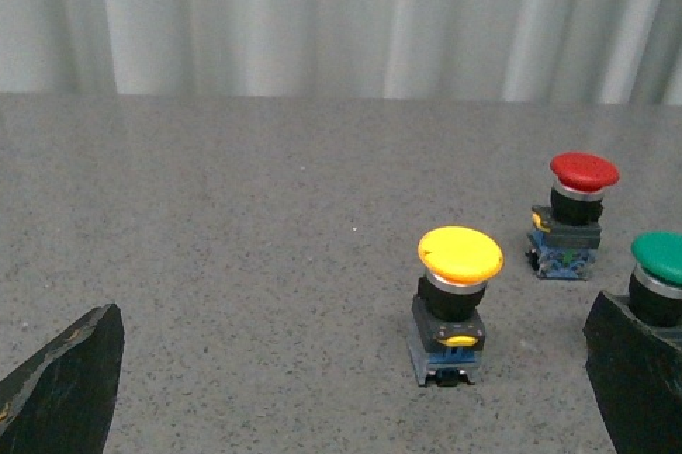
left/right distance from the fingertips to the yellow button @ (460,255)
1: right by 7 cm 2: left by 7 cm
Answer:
1
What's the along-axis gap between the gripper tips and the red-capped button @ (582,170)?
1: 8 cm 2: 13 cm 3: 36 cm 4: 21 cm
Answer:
4
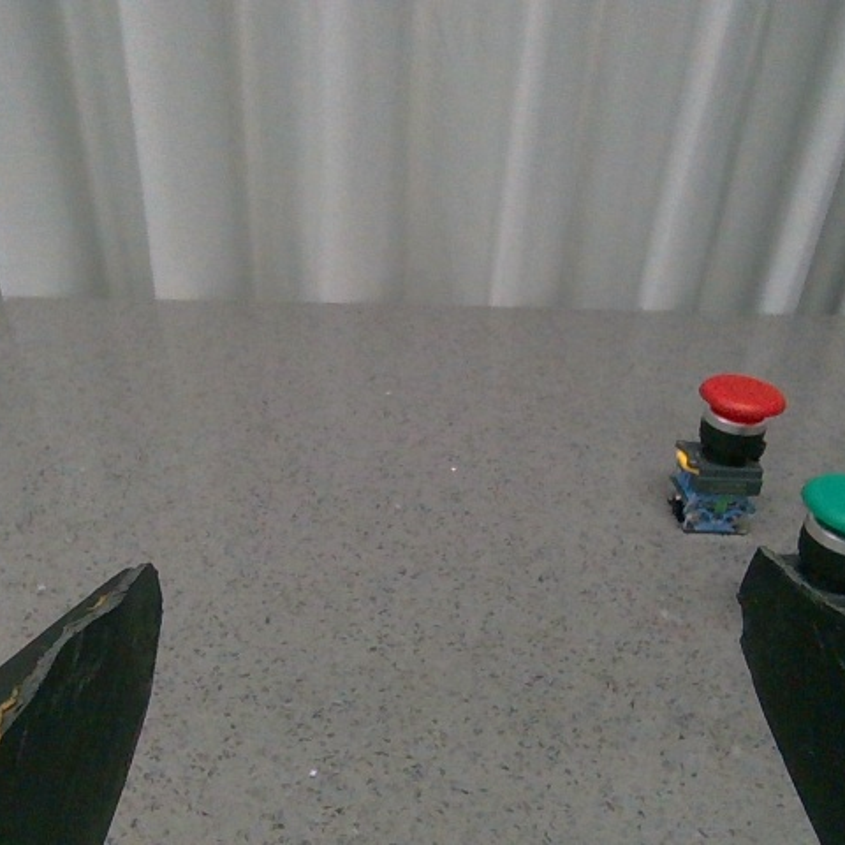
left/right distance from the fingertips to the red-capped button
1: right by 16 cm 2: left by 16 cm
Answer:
1
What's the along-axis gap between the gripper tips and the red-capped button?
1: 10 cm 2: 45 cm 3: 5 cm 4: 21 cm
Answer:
4
